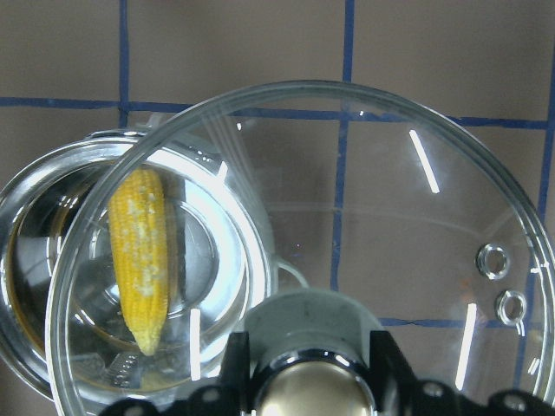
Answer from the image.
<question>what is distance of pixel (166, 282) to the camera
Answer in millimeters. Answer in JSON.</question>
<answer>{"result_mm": 386}</answer>
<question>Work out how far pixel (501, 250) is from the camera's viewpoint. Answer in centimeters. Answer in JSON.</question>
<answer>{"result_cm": 35.2}</answer>
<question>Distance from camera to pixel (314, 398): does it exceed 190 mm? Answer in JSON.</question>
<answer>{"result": false}</answer>
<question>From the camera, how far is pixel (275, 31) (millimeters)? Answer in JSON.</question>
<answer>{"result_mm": 432}</answer>
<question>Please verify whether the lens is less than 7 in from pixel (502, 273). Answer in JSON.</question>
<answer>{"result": false}</answer>
